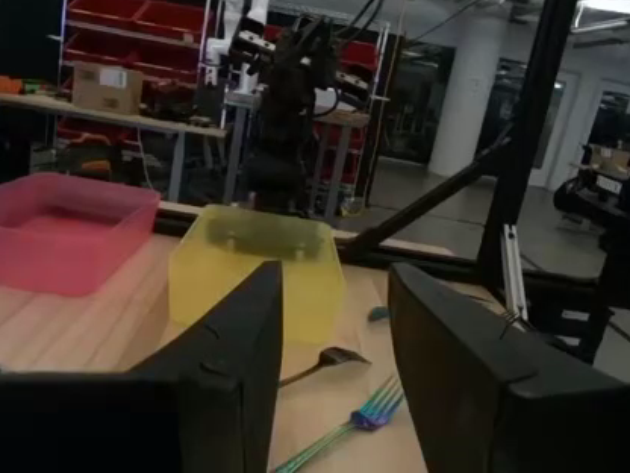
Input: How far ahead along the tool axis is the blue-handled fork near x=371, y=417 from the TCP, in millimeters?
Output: 227
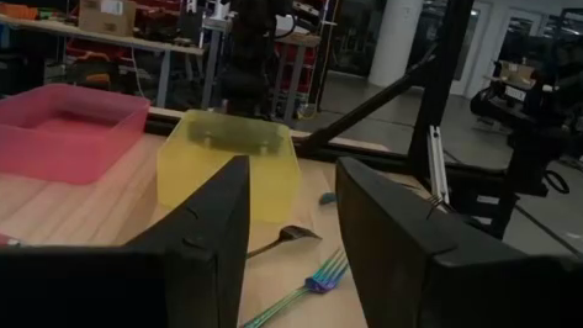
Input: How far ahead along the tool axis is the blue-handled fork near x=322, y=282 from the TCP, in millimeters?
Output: 227
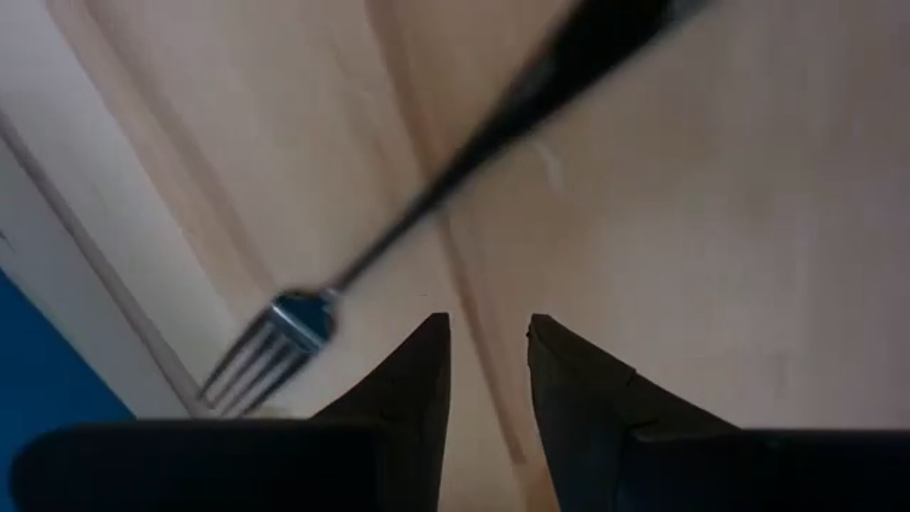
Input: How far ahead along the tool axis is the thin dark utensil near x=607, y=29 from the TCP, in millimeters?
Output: 15
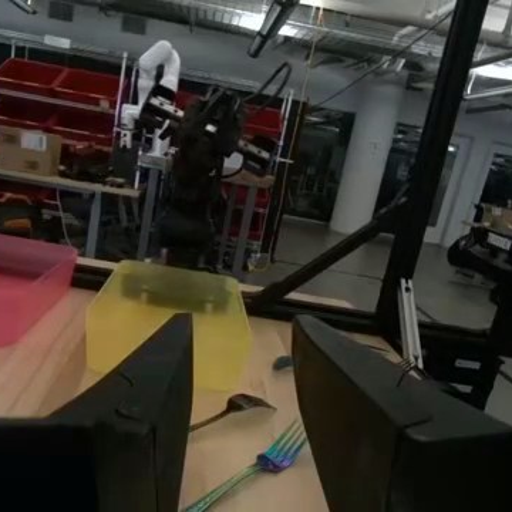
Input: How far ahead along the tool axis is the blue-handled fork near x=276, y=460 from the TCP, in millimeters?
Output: 227
